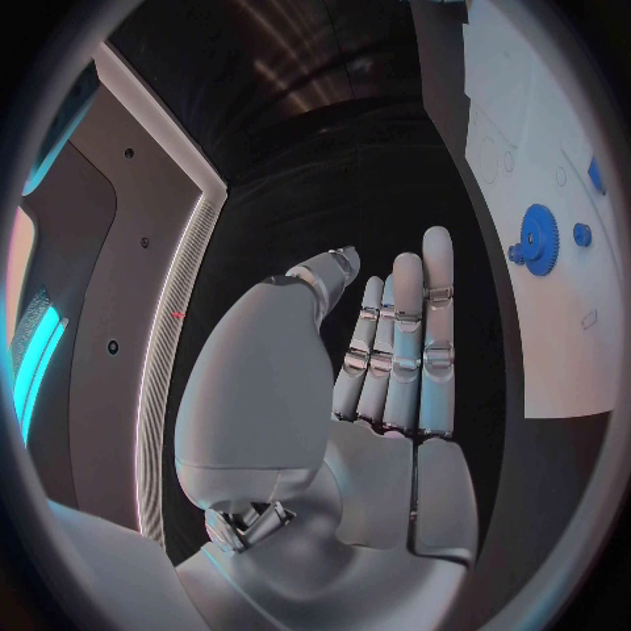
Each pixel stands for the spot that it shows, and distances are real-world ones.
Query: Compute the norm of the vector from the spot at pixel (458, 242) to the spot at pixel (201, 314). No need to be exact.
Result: 148 cm
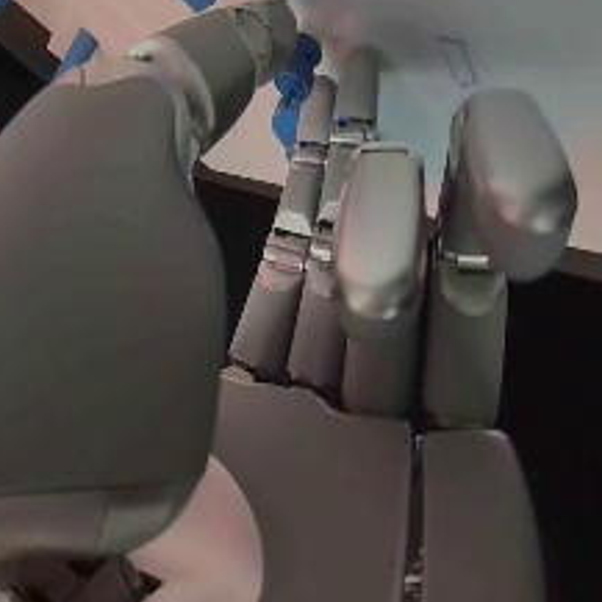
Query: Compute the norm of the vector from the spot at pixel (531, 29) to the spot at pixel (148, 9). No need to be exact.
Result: 17 cm
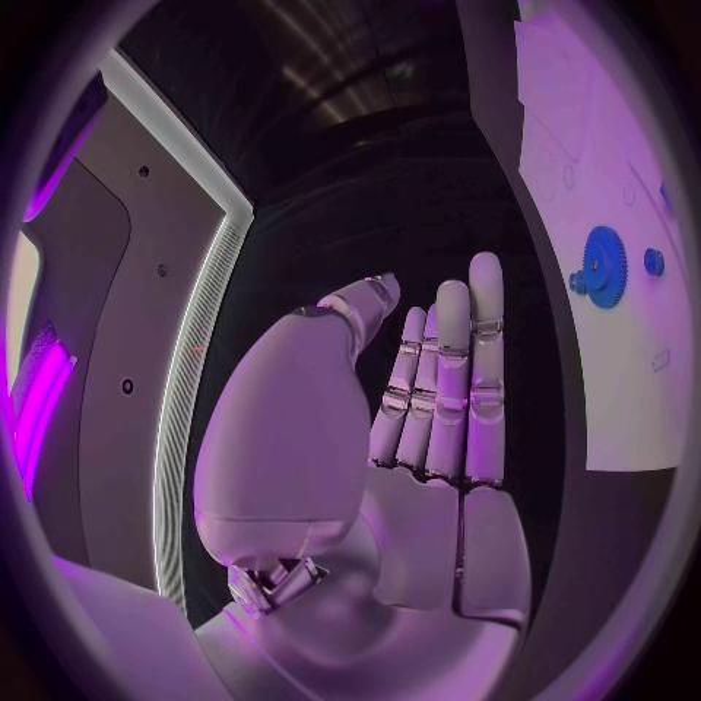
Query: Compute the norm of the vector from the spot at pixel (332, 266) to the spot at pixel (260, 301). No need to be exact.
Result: 48 cm
